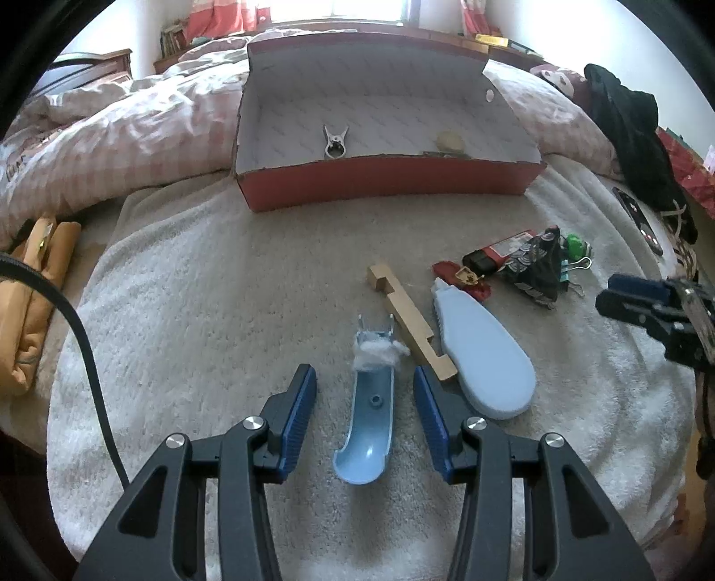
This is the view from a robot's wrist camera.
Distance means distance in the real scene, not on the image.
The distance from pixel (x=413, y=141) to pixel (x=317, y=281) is 18.9 centimeters.
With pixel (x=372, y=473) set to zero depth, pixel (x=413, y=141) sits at 16.4 centimeters.
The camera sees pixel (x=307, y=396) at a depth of 10.4 centimeters.
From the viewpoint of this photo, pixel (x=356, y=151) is 23.1 centimeters away.
